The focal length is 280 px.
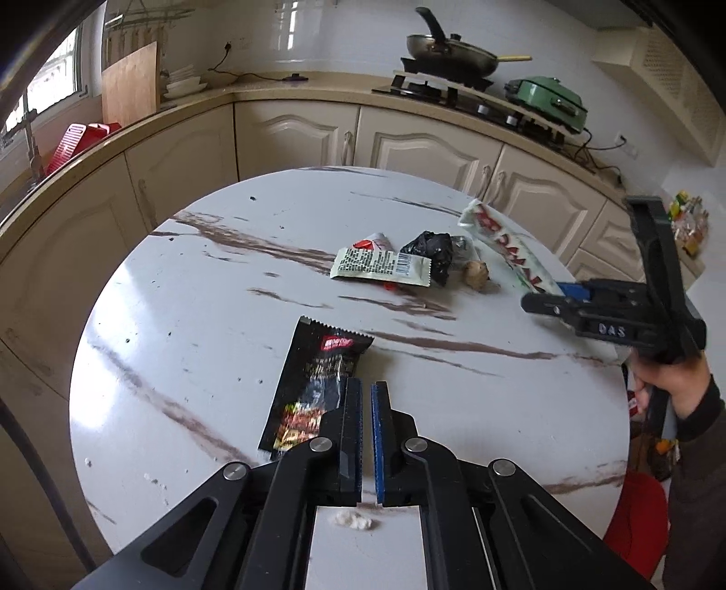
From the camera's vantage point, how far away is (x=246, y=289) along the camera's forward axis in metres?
0.26

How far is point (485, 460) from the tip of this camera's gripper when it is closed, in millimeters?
119

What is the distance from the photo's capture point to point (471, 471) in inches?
2.88

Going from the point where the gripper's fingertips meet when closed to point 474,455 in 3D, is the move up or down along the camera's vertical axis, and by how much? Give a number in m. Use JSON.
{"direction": "down", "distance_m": 0.062}

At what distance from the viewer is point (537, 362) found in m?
0.24

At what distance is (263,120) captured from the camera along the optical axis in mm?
705

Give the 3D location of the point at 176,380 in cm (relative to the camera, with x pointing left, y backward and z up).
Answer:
(15.1, -19.3, -4.8)

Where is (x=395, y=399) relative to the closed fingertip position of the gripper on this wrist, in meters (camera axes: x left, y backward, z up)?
(-0.023, -0.071, -0.022)

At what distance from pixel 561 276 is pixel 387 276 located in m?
0.24

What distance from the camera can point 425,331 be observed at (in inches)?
9.52

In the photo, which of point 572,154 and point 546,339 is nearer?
point 546,339

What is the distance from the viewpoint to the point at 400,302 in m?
0.26

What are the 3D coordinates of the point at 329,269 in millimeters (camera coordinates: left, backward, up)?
(35, -282, 51)

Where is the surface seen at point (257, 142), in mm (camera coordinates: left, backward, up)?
(357, -774, 589)

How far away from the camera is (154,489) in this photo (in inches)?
5.23

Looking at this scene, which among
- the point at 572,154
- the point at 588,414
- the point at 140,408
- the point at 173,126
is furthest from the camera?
the point at 572,154

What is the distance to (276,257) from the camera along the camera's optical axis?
28.6cm

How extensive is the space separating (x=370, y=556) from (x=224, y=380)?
16.5 centimetres

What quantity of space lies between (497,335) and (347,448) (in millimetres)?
212

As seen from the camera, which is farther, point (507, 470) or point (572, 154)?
point (572, 154)

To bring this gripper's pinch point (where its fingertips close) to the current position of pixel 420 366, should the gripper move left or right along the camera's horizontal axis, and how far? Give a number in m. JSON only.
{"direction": "right", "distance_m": 0.044}

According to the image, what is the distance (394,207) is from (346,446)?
1.156ft

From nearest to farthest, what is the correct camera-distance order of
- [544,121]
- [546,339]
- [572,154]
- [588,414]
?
[588,414], [546,339], [544,121], [572,154]

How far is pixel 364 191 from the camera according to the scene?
39.4cm

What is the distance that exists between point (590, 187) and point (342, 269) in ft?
2.91

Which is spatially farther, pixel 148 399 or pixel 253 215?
pixel 253 215

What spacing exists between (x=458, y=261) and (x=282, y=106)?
2.533ft
